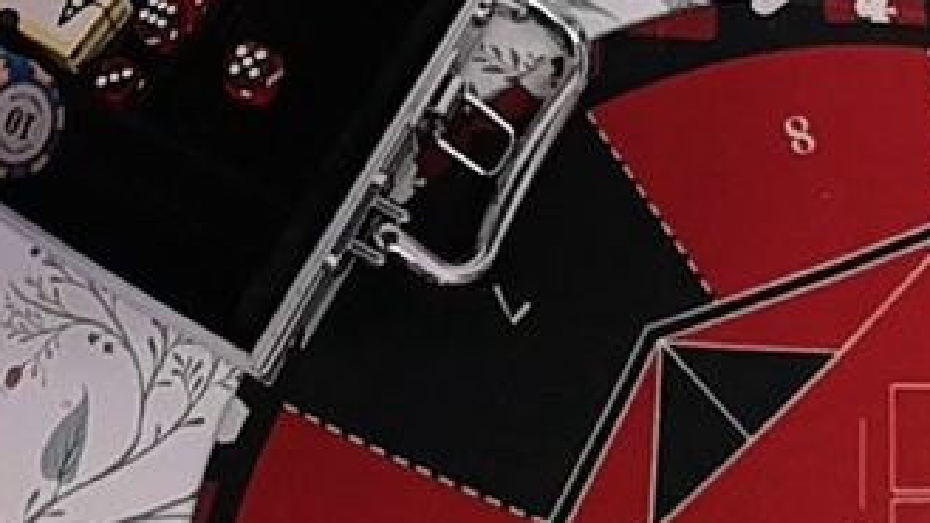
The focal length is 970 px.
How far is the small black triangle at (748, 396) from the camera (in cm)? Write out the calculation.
True size ~ 2.4 cm
Edge pixels: (747, 428), (751, 351)
Size in pixels = sqrt((751 - 747)**2 + (428 - 351)**2) = 77 px
Distance from the camera = focal length * true size / size in pixels = 970 * 2.4 / 77 = 30.2 cm
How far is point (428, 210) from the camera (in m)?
0.311
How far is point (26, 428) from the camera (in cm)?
27.7
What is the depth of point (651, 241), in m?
0.308
